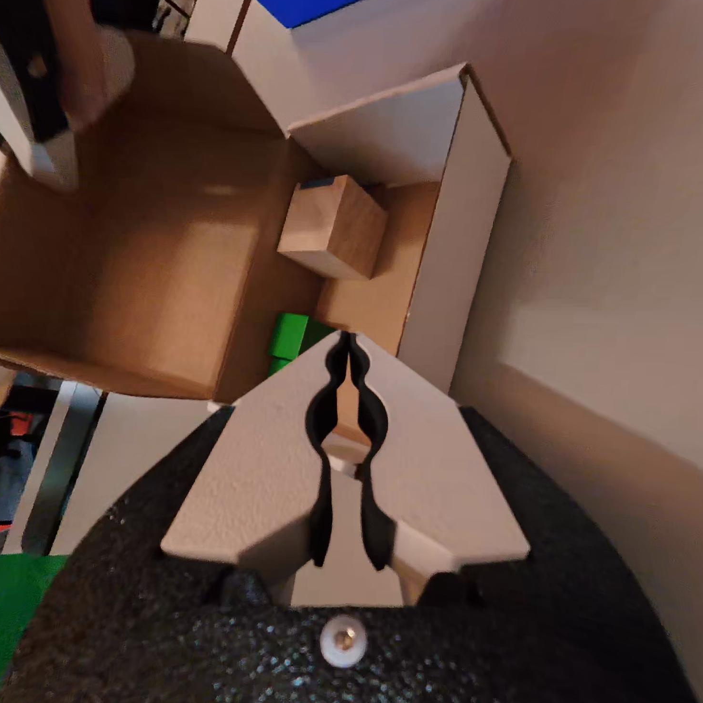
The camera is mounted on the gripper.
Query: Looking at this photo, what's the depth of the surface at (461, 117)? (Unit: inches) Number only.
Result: 5.8
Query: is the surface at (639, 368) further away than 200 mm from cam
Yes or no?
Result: no
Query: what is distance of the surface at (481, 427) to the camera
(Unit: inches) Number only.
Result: 3.5
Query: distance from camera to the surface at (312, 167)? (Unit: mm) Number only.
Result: 226
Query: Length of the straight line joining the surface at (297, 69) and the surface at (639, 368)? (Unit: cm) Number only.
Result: 33.9
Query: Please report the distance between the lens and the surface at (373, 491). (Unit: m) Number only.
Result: 0.073
